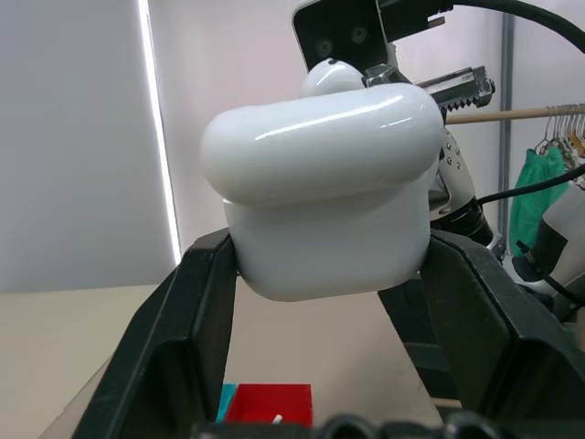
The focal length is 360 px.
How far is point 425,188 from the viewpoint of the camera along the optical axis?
0.085m

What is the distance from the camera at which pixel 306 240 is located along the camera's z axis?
88 millimetres

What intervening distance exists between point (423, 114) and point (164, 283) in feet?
0.203

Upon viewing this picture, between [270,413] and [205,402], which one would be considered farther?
[270,413]

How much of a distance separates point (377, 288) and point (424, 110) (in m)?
0.044

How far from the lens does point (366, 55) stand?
0.179 meters

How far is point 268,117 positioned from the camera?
0.243 feet

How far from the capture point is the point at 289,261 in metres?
0.090

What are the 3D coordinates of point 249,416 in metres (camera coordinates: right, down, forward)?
(-0.042, 0.187, 0.342)

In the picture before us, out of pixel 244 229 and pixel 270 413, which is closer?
pixel 244 229

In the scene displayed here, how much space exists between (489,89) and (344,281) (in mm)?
116

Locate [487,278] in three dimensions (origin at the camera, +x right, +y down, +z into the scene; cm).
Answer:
(3.7, 1.1, 6.8)

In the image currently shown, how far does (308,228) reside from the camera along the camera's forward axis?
87 millimetres

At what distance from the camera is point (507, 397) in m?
0.063

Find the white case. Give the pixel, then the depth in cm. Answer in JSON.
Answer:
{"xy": [320, 192], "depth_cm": 7.9}

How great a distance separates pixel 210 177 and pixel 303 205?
22 millimetres

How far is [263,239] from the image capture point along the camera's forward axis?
0.290 feet
